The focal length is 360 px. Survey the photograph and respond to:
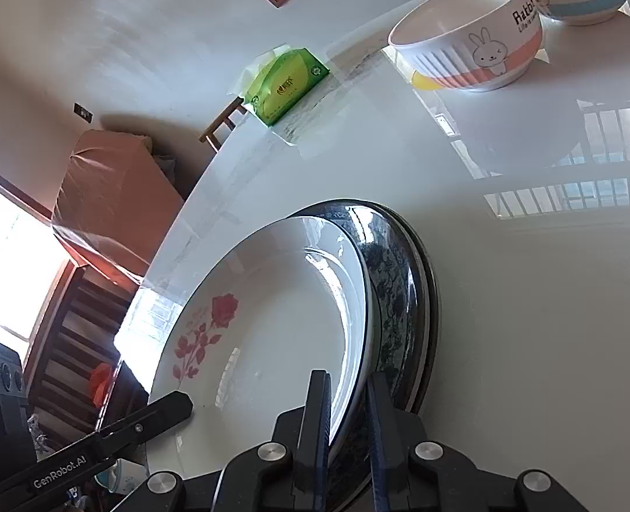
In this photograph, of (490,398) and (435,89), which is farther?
(435,89)

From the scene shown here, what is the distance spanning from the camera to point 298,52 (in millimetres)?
482

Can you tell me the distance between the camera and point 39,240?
2.252m

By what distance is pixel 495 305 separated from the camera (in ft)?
0.441

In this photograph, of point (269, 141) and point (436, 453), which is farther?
point (269, 141)

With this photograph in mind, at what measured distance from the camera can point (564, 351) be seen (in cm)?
10.3

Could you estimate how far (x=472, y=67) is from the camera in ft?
0.601

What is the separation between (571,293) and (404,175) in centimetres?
14.0

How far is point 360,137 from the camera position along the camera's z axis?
0.304 meters

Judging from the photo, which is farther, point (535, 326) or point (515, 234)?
point (515, 234)

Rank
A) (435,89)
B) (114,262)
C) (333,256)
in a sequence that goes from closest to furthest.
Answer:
(333,256)
(435,89)
(114,262)

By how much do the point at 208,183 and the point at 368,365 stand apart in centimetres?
58.9

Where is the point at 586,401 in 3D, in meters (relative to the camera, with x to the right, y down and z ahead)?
(0.091, 0.047, 0.087)

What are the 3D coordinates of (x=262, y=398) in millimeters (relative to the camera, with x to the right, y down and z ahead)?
(-30, 76, 181)

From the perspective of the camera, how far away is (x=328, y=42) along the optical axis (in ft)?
3.914

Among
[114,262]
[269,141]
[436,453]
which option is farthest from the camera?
[114,262]

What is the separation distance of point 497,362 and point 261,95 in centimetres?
51.2

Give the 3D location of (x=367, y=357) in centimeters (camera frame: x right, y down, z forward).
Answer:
(1.7, 3.3, 11.3)

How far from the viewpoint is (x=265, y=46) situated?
4.268 feet

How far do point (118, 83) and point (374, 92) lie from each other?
2110mm

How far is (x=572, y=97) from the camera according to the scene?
15.6 centimetres

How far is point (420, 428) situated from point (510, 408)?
50 millimetres

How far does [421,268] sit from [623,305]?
84mm
